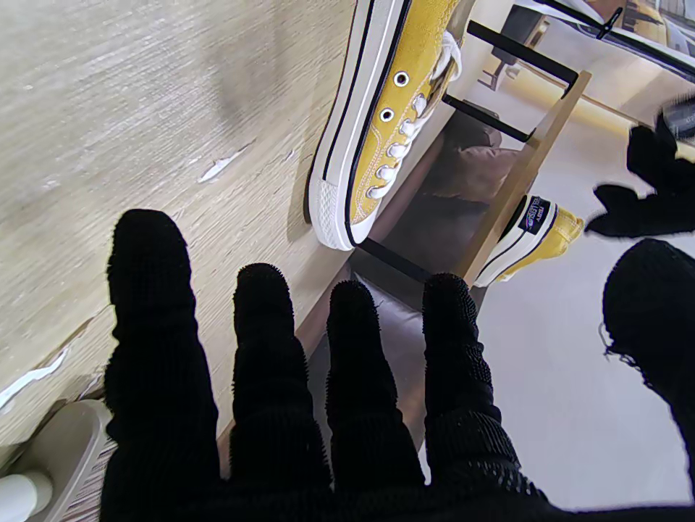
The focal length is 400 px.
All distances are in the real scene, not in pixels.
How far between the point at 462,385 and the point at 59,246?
0.437 feet

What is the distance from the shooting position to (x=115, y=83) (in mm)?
118

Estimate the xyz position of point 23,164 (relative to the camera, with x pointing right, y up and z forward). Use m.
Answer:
(-0.087, 0.026, 0.106)

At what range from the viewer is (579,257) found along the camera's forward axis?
698 mm

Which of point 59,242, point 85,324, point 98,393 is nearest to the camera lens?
point 59,242

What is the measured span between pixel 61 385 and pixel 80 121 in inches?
4.60

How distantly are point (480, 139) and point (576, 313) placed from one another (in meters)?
0.40

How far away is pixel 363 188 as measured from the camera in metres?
0.29

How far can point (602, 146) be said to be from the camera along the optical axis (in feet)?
2.87

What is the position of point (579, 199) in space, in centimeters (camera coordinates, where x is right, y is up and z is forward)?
(46.0, 12.2, 78.1)

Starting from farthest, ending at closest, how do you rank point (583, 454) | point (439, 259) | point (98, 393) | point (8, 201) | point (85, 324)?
point (439, 259) > point (583, 454) > point (98, 393) > point (85, 324) > point (8, 201)

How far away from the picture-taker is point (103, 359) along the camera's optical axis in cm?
18.7

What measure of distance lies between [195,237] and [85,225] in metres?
0.07

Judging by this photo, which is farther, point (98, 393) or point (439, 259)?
point (439, 259)

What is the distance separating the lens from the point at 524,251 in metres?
0.42

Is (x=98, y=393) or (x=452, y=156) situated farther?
(x=452, y=156)

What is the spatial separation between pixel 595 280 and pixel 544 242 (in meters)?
0.36

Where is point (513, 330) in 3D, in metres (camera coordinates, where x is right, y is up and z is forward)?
(0.259, -0.107, 0.616)

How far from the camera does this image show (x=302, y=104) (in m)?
0.24

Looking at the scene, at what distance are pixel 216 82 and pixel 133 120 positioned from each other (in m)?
0.04

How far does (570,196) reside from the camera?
782 mm

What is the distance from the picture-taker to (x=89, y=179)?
0.13 meters

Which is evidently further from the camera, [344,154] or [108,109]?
[344,154]
